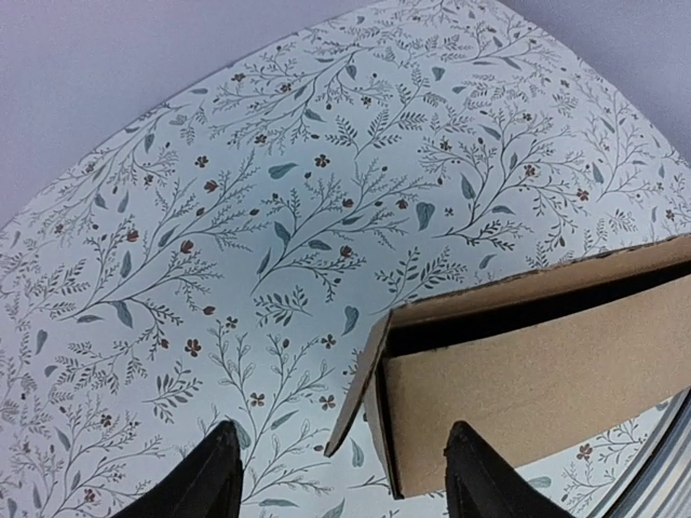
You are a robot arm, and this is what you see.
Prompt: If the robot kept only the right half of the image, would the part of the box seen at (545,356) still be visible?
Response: yes

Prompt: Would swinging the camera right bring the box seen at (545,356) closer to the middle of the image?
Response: yes

